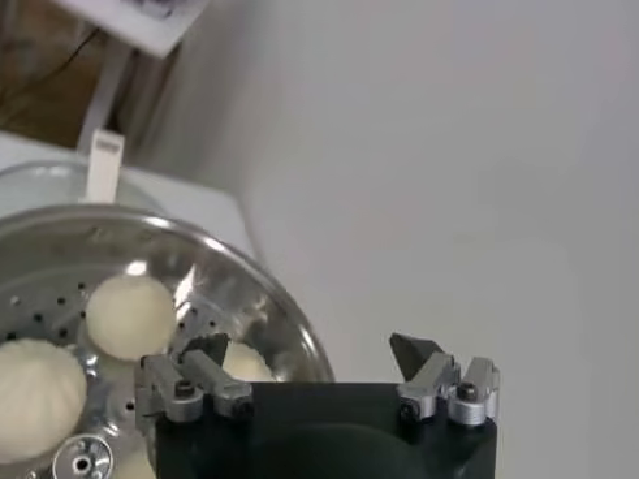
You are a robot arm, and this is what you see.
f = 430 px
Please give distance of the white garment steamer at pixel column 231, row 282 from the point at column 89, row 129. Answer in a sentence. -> I can't find the white garment steamer in this picture.
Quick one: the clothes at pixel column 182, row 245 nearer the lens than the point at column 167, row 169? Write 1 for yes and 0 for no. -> I can't find the clothes in this picture.
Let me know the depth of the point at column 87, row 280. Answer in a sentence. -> That's 37.7 cm.
